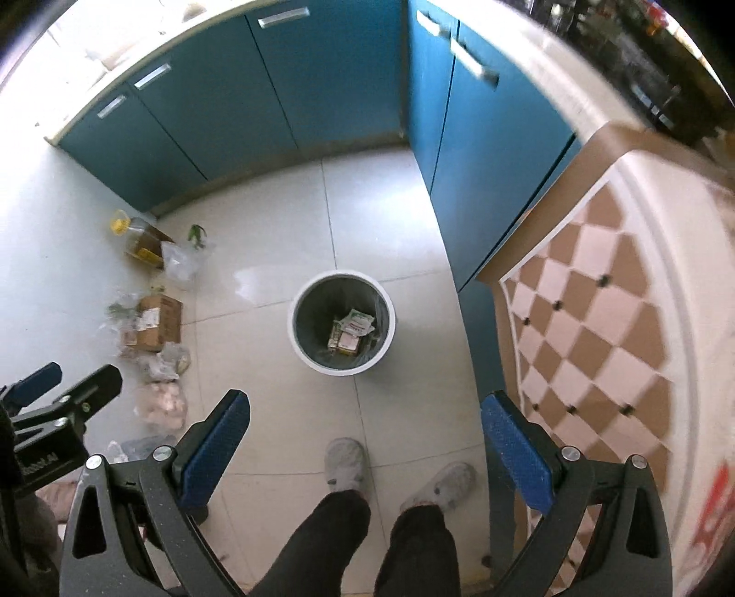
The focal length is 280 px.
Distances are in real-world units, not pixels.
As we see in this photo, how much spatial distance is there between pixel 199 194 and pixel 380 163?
2.693 feet

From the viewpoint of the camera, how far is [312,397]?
0.843 meters

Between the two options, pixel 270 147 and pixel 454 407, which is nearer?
pixel 454 407

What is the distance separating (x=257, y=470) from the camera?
802 millimetres

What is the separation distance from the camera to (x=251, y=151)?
891mm

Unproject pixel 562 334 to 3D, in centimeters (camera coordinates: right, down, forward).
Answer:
(22.2, 2.7, 25.7)

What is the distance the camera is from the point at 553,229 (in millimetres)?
246

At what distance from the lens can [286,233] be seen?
0.983 metres

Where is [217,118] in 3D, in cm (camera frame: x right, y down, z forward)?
(-48.9, -63.7, 67.6)

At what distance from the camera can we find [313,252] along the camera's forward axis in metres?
0.955

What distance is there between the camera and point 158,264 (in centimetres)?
96.7

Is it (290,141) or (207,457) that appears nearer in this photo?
(207,457)

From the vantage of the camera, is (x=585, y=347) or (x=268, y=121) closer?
(x=585, y=347)

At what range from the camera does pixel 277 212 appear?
1.010 meters

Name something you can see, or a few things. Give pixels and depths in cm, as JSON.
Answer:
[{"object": "checkered cloth", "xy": [597, 312], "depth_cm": 20.0}]

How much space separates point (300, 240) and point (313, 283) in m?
0.384

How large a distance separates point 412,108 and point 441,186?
323mm

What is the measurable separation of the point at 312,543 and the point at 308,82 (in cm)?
118.7
